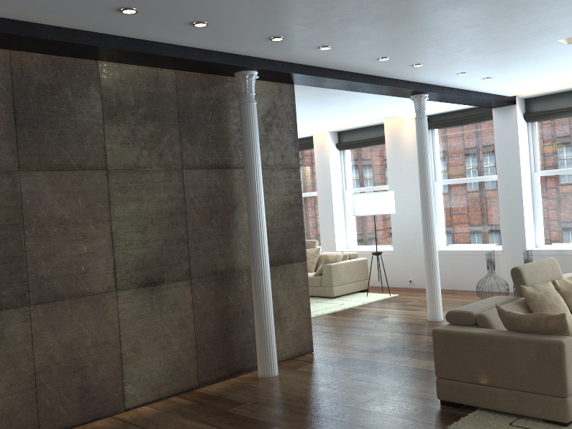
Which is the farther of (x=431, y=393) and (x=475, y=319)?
(x=431, y=393)

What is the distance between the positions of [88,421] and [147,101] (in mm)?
2685

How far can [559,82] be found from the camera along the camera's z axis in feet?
28.0

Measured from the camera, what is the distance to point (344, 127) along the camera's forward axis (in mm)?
12073

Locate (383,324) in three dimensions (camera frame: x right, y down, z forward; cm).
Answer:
(125, 141, 813)

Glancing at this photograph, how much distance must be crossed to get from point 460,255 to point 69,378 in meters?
7.17

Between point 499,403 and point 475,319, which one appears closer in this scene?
point 499,403

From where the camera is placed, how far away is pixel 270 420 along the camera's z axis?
15.8 ft

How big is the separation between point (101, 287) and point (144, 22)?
83.2 inches

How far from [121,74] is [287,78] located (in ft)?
5.86

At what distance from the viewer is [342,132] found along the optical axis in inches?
492

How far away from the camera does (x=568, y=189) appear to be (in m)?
9.49

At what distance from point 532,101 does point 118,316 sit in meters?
7.30

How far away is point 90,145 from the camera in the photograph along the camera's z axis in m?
5.18

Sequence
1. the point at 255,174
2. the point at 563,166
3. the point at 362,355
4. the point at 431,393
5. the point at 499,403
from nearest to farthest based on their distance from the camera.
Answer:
1. the point at 499,403
2. the point at 431,393
3. the point at 255,174
4. the point at 362,355
5. the point at 563,166

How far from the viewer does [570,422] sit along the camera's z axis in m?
4.20

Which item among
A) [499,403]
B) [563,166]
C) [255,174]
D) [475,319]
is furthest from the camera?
[563,166]

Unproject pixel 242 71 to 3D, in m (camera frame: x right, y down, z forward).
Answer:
(-0.41, -1.34, 5.98)

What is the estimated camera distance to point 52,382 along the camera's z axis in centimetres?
488

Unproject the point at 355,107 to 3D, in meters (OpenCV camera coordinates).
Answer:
(1.03, -1.59, 9.50)

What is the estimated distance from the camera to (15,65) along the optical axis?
479cm

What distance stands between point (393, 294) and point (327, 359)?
13.7ft

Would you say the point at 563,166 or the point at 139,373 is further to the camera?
the point at 563,166
